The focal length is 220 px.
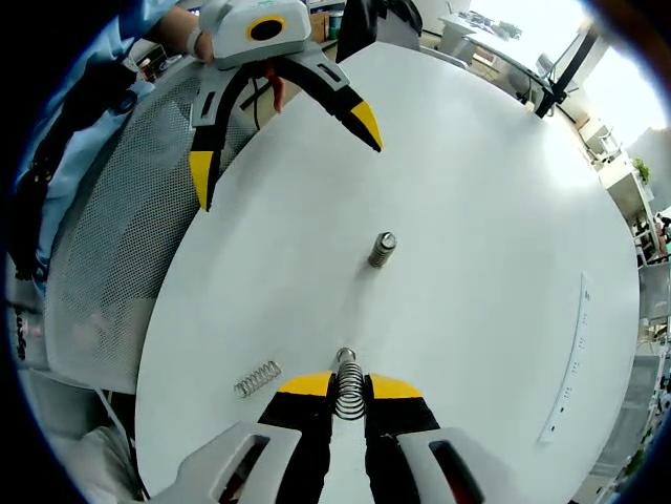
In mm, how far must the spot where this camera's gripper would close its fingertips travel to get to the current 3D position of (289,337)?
93

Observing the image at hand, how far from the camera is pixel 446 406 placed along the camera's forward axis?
0.184m

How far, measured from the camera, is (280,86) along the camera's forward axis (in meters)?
0.182

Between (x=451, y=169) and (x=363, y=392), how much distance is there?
0.278 metres

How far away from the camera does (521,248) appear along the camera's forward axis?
227 millimetres

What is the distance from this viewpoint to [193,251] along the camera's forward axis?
0.710 ft

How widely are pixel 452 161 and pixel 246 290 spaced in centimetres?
30.1

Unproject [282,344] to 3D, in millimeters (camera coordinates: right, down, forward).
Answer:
(-59, 73, 198)

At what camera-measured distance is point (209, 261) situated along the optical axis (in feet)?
0.703

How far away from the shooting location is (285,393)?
7.7cm

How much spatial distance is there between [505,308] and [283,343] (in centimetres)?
24.8

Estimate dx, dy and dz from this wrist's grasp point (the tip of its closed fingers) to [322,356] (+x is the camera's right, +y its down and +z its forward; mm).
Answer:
(-25, 21, 71)

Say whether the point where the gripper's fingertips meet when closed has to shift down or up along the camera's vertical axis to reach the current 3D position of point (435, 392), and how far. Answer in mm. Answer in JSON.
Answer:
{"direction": "down", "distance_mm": 64}

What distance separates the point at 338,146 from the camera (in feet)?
0.827

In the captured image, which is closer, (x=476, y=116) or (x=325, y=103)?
(x=325, y=103)

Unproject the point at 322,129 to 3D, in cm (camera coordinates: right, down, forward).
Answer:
(-3.0, -18.7, 25.9)

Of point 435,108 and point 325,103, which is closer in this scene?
point 325,103

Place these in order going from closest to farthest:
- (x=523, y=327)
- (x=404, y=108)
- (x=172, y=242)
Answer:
(x=523, y=327) < (x=172, y=242) < (x=404, y=108)

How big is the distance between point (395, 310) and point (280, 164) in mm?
214

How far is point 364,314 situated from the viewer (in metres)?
0.206

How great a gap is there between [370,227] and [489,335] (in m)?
0.179

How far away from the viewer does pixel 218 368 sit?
0.189 meters

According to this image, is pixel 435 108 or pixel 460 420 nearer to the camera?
pixel 460 420

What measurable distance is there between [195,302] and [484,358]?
12.76 inches

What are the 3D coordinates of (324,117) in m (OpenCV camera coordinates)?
(-0.029, -0.217, 0.266)

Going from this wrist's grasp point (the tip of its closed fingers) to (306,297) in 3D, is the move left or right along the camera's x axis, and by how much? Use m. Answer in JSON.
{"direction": "left", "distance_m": 0.040}

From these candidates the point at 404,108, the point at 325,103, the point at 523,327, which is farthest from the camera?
the point at 404,108
